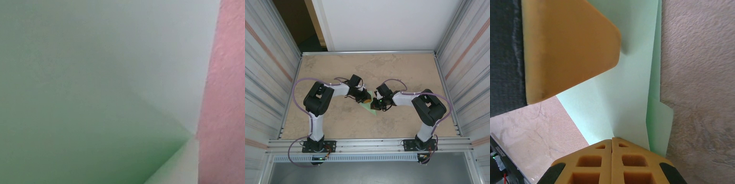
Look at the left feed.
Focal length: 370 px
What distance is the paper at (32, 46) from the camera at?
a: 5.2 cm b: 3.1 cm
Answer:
a
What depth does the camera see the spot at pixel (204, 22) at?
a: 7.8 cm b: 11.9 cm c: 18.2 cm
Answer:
a
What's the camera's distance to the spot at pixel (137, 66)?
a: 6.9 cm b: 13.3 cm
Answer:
a
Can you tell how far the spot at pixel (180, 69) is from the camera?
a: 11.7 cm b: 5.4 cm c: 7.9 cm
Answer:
c
